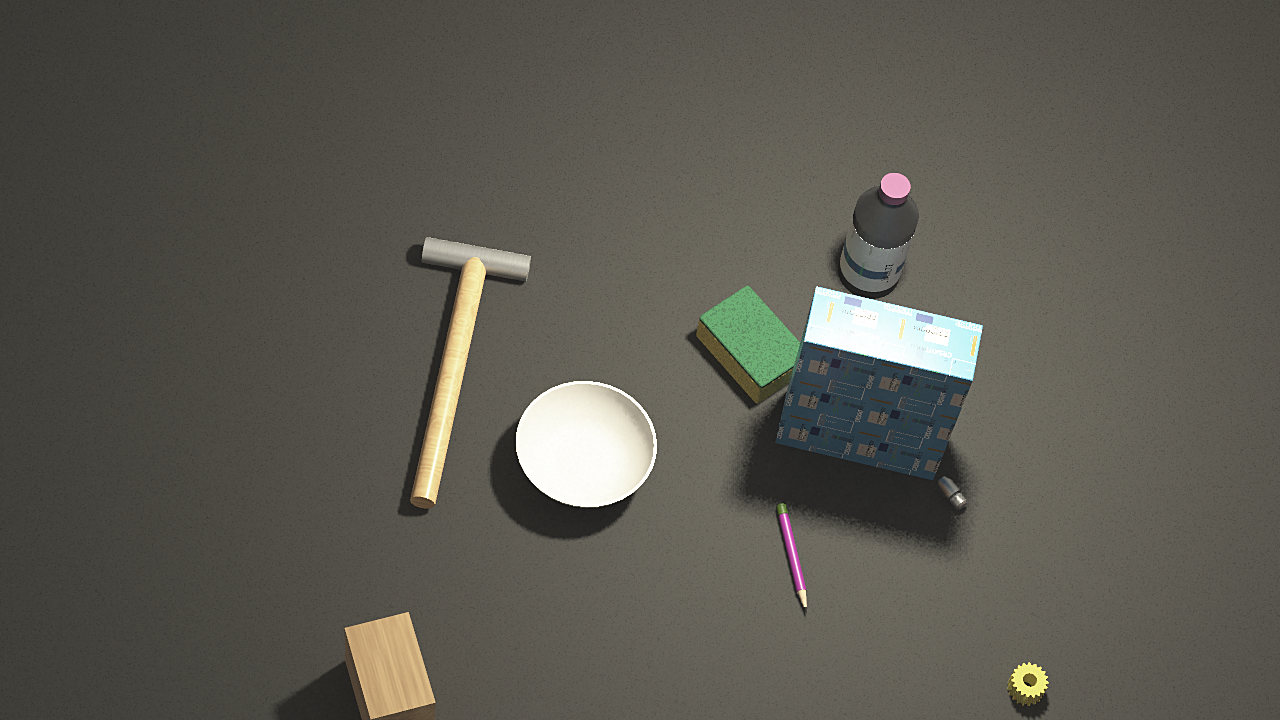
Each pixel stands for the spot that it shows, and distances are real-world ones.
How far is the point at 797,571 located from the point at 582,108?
23.04 inches

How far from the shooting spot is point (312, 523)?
2.734 m

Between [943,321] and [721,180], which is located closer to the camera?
[943,321]

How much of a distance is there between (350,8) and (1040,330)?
82.4 cm

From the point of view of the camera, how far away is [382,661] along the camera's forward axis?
8.488ft

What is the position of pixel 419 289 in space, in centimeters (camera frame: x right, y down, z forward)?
(-22.8, -7.3, 287.3)

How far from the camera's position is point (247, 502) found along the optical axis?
273.9 centimetres

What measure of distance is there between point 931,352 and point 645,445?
1.037 feet

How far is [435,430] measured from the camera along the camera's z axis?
2.767m

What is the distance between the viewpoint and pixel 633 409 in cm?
278.6

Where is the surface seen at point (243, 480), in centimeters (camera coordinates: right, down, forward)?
(-39.2, 11.9, 275.0)

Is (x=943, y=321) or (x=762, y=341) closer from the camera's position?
(x=943, y=321)

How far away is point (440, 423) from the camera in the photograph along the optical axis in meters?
2.771

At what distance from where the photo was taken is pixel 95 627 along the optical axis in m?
2.661

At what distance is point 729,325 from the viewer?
9.313ft

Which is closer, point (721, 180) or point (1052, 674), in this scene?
point (1052, 674)

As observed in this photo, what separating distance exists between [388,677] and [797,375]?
0.490 m

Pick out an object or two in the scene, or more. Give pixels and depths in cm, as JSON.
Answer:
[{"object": "box", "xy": [878, 383], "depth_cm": 267.5}, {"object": "block", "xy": [388, 670], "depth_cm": 258.3}]
